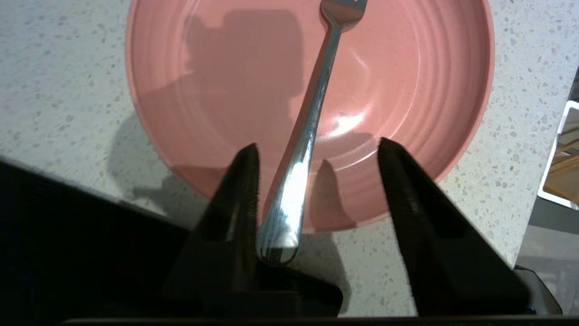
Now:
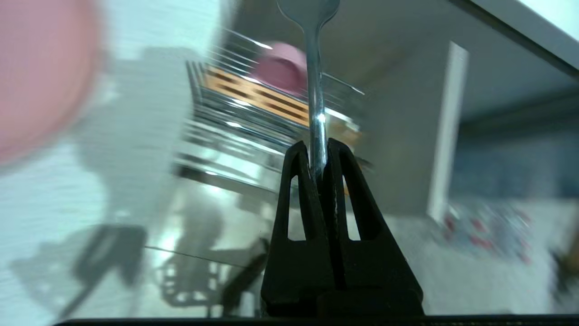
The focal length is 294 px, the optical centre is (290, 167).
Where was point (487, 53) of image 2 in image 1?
out of view
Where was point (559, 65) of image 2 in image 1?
out of view
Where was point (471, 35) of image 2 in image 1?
out of view
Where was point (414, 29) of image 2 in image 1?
out of view
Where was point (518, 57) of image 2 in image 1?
out of view
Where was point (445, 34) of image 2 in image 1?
out of view
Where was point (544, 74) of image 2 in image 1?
out of view
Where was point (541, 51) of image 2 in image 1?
out of view
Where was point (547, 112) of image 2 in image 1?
out of view
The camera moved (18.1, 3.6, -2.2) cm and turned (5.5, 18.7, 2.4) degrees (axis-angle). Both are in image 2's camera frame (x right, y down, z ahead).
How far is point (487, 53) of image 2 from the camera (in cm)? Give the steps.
Same point in image 1: out of view, so can't triangulate
Depth ≈ 57.3 cm
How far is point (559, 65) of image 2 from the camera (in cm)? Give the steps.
Same point in image 1: out of view, so can't triangulate
Depth ≈ 55.8 cm
